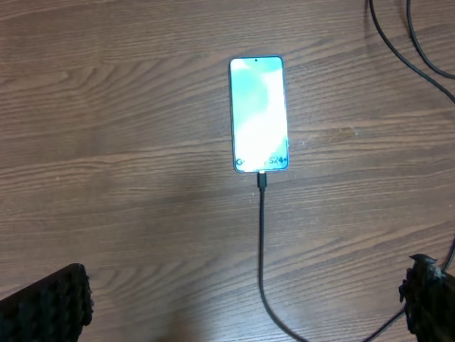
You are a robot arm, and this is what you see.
(1) I'm about to grab the smartphone. How wide is it, in inches? Digits only.
Solution: 2.9
(2) How long is the smartphone physically, in inches? Digits only.
Solution: 6.1
